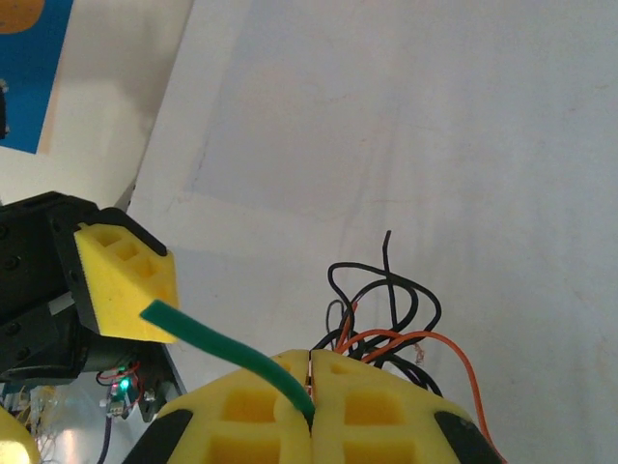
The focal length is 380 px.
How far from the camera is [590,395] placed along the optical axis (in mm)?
141

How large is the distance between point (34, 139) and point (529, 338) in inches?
27.19

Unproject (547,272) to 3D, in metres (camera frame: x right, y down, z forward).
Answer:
(0.101, 0.017, 0.158)

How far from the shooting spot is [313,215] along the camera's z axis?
273mm

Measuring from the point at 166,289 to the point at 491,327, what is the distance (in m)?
0.14

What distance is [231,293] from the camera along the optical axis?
1.105ft

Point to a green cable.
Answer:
[227, 345]

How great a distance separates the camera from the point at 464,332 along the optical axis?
18.0 centimetres

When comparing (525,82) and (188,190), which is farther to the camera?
(188,190)

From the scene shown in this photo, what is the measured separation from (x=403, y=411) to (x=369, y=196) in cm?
18.1

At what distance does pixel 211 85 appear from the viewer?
1.451 feet

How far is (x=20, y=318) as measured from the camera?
169 mm

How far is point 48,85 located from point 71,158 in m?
0.11

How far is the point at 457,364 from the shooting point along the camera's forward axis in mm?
180

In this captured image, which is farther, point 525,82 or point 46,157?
point 46,157

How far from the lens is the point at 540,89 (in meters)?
0.17

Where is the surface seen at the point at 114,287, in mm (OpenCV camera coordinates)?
(-84, 24, 164)

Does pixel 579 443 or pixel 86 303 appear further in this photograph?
pixel 86 303
